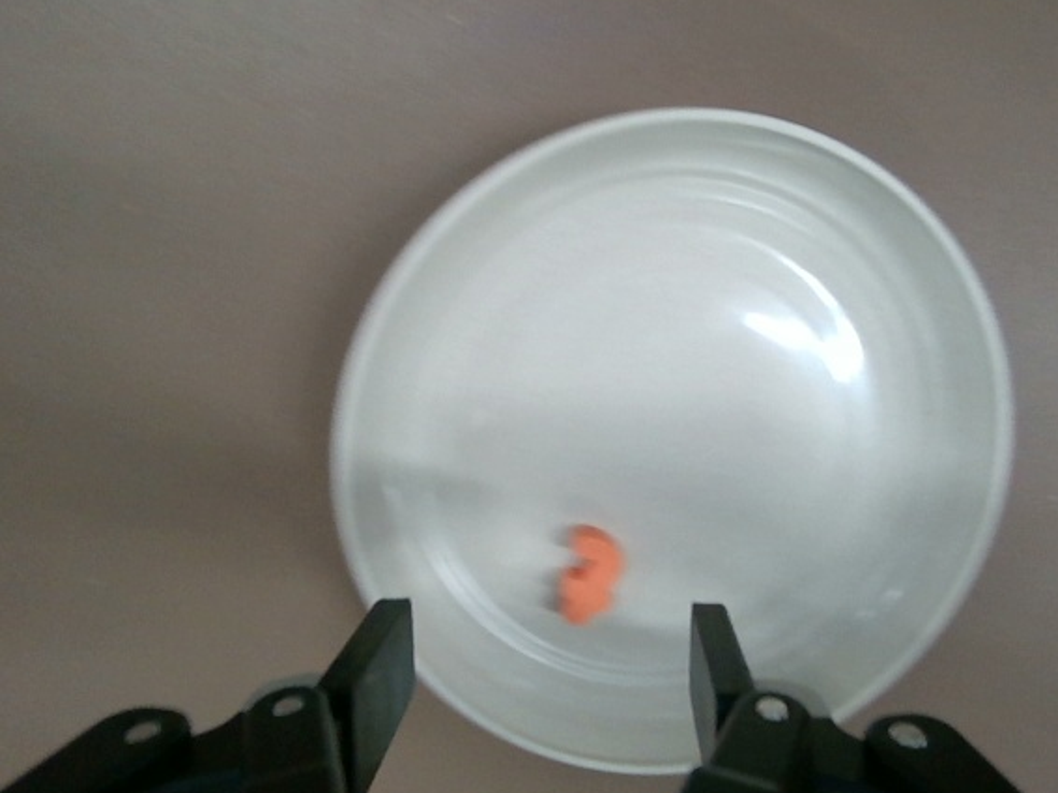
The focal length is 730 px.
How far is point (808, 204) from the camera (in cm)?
21.1
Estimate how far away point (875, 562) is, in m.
0.237
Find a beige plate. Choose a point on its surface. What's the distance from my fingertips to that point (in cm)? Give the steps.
Where the fingertips would meet: at (555, 638), depth ~ 16.4 cm
Beige plate: at (823, 259), depth ~ 21.9 cm
Ahead = object depth - fingertip depth = 21.9 - 16.4 = 5.5 cm
Right of the fingertips ~ 7.8 cm
Down from the fingertips ~ -9.5 cm
Total distance = sqrt(ahead**2 + right**2 + down**2) = sqrt(5.5**2 + 7.8**2 + (-9.5)**2) = 13.5 cm
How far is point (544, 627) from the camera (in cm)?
23.1
